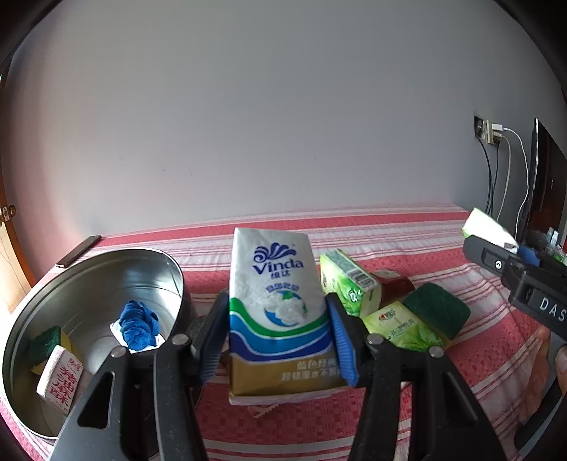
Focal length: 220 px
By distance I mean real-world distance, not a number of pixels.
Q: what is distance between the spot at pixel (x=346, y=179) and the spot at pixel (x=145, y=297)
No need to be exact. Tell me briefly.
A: Approximately 44 cm.
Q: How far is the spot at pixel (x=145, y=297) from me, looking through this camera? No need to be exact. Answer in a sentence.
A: It's 23 cm away.
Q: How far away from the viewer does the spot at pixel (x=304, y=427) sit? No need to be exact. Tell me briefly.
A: Depth: 11 cm.
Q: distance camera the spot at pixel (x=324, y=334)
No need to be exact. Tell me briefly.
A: 9 cm or so.
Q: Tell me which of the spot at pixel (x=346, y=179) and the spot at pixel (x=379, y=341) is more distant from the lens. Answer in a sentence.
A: The spot at pixel (x=346, y=179) sits farther back.
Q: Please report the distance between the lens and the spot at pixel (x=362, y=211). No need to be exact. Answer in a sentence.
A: It's about 45 cm away.
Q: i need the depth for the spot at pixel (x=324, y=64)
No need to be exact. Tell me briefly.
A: Somewhere near 33 cm.
